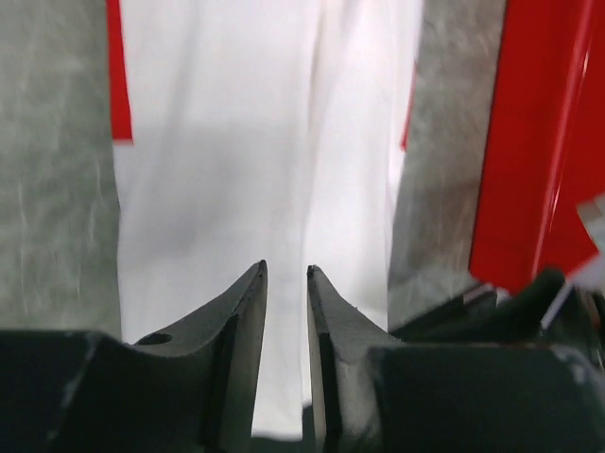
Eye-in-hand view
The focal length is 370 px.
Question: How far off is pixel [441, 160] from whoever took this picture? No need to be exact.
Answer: 37 cm

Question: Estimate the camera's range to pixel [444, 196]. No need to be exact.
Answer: 39 cm

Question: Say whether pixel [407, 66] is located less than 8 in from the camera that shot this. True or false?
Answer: false

